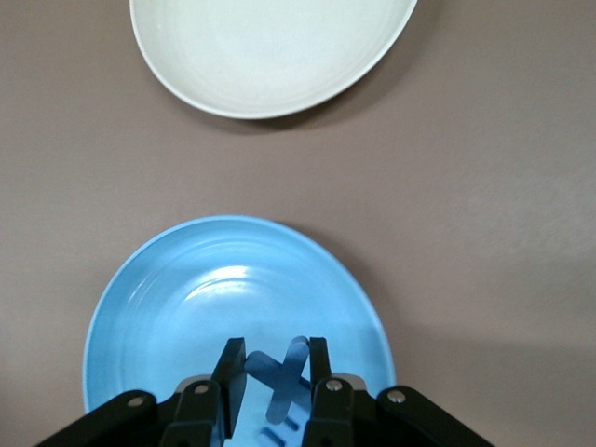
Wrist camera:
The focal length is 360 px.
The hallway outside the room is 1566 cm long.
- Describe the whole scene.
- A black gripper holds a blue X-shaped piece over a shiny blue plate. A white plate is partly visible at the top, and both plates rest on a plain brownish-grey surface.
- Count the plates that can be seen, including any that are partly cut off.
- There are two plates.
- Can you measure the blue letter @ <282, 378> to the spot at <99, 420>? Answer in mm. No need to be exact. Answer in a sentence.
- The distance from the blue letter @ <282, 378> to the spot at <99, 420> is 81 mm.
- Compute the depth of the spot at <99, 420> in camera coordinates. Answer in mm. No need to be exact. Answer in a sentence.
- Measured from the camera, the spot at <99, 420> is 99 mm away.
- depth from camera for the spot at <296, 315>
Answer in mm. No need to be exact. Answer in a sentence.
- Measured from the camera, the spot at <296, 315> is 231 mm away.
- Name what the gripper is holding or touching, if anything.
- A blue X-shaped piece
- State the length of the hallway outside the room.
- The hallway is 1566 cm long.
